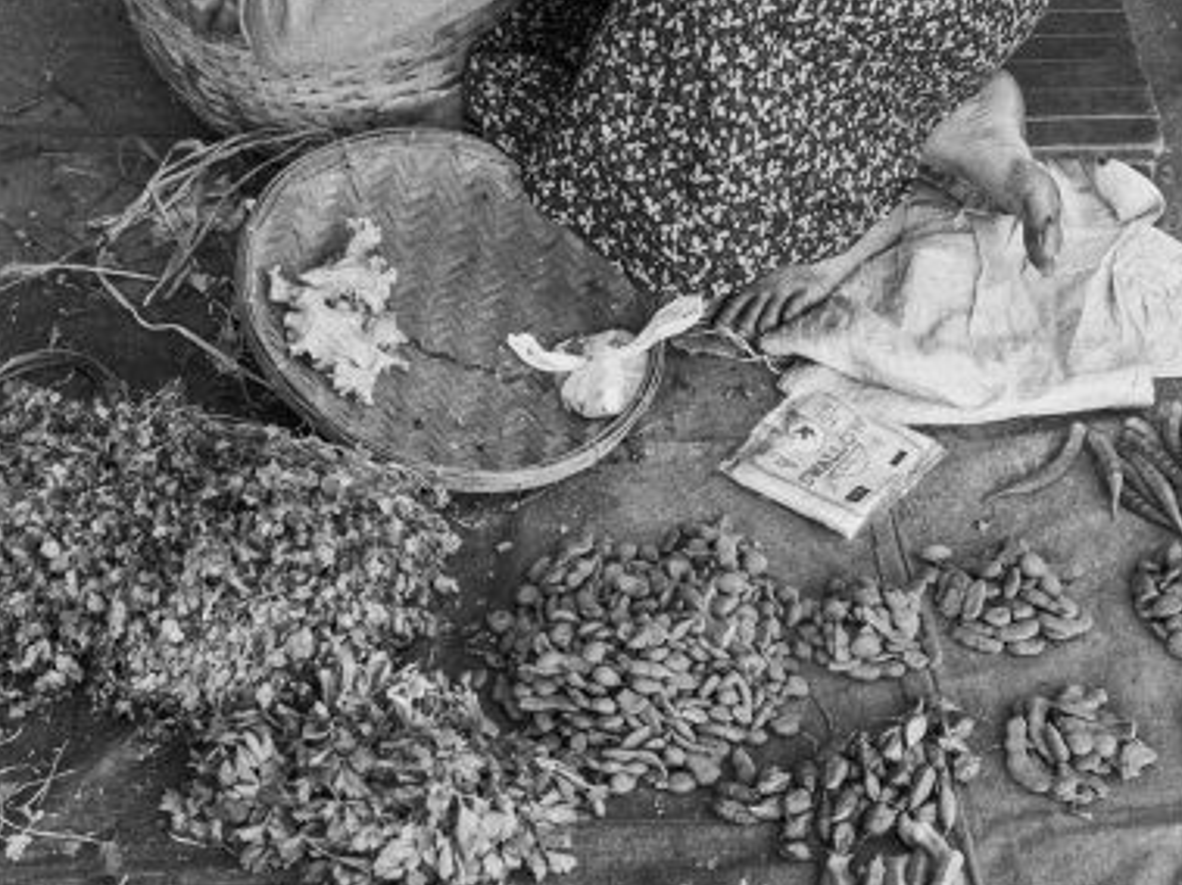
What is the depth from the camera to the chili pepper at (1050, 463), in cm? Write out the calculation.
Opposite edges: (991, 500), (1084, 423)
Real size across the line of sight ≈ 25.9 cm
Size in the image = √((1084 - 991)² + (500 - 423)²) = 121 px
Focal length ≈ 1990 px
Depth = focal length · real size / size in the image = 1990 · 25.9 / 121 = 426.0 cm
